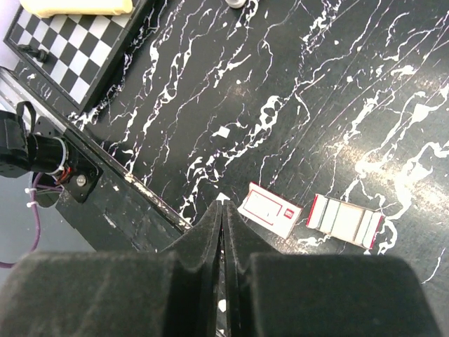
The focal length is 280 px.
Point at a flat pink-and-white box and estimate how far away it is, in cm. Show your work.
Position in the image: (270, 210)
Endpoints: (245, 198), (294, 224)
Span in the image = √((294 - 245)² + (224 - 198)²) = 55 px
Physical span ≈ 6.4 cm
Distance = focal length × physical span / span in the image = 280 × 6.4 / 55 = 32.6 cm
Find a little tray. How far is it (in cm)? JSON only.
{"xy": [345, 221], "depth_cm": 29.4}
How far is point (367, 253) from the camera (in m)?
0.28
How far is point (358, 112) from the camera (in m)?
0.30
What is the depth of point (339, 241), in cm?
29.8
